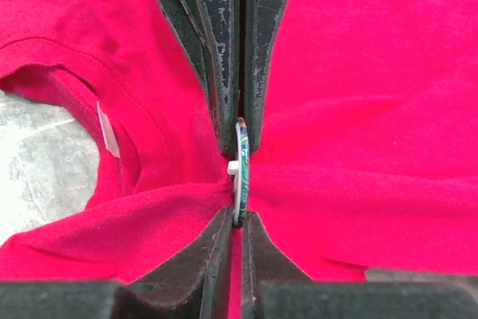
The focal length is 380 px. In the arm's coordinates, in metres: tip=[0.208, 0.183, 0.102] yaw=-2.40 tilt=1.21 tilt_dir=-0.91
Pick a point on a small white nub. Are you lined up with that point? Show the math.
Small white nub: pixel (233, 168)
Where the gripper would land if lowered vertically: (214, 250)
Offset right in the picture: about -0.005 m (measured in the arm's xy plane; from this camera angle, the point appears right of the landing spot)
Offset up in the picture: about 0.015 m
Picture right, in the arm's axes = (cos(yaw), sin(yaw)) = (cos(-2.40), sin(-2.40)) = (-0.737, -0.675)
Picture up, in the arm's axes = (-sin(yaw), cos(yaw)) = (0.675, -0.737)
Move = offset right * picture right + offset up * picture up = -0.005 * (-0.737, -0.675) + 0.015 * (0.675, -0.737) = (0.014, -0.008) m
Target = tip + move = (0.208, 0.183) + (0.014, -0.008) = (0.222, 0.175) m
Length of the move = sqrt(0.014^2 + (-0.008)^2) = 0.016 m
Lined up (within 0.02 m)? 0.016 < 0.02, so yes
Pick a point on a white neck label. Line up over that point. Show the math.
White neck label: pixel (106, 129)
Where the gripper would land if lowered vertically: (214, 250)
Offset right in the picture: about -0.067 m
Offset up in the picture: about 0.064 m
Picture right, in the arm's axes = (cos(yaw), sin(yaw)) = (cos(-2.40), sin(-2.40)) = (-0.737, -0.675)
Picture up, in the arm's axes = (-sin(yaw), cos(yaw)) = (0.675, -0.737)
Move = offset right * picture right + offset up * picture up = -0.067 * (-0.737, -0.675) + 0.064 * (0.675, -0.737) = (0.093, -0.002) m
Target = tip + move = (0.208, 0.183) + (0.093, -0.002) = (0.301, 0.181) m
Length of the move = sqrt(0.093^2 + (-0.002)^2) = 0.093 m
Lined up to begin with (within 0.02 m)? 0.093 >= 0.02, so no
